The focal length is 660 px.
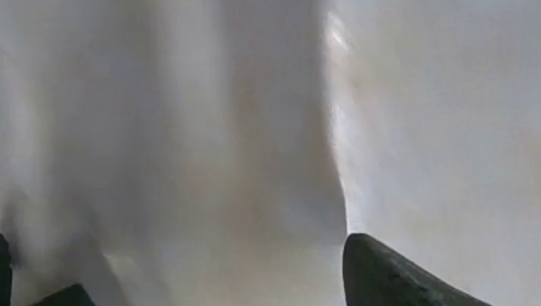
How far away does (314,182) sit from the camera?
0.500 ft

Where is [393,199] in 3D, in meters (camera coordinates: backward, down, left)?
(-0.157, 0.011, -0.028)

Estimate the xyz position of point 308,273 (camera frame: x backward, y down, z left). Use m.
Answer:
(-0.161, 0.029, -0.009)

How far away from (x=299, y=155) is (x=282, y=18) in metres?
0.031

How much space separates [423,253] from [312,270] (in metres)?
0.027

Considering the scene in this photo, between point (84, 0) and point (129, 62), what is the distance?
0.016m

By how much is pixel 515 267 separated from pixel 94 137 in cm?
10.8

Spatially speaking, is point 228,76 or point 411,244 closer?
point 228,76

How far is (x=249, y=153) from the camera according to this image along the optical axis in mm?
147

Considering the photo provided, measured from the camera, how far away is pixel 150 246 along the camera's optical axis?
15.1 centimetres

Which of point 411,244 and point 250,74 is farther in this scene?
point 411,244

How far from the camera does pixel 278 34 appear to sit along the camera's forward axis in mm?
138

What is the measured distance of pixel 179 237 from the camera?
15.2 centimetres

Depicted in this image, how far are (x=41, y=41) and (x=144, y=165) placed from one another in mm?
35

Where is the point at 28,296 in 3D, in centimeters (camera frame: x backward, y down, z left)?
(-15.1, 3.4, 5.8)

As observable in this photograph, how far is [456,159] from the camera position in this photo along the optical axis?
0.513 feet

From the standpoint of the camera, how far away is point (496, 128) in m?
0.155

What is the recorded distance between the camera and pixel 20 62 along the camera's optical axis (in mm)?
131

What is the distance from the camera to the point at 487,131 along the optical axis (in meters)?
0.155

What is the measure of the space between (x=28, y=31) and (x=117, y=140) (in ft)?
0.097
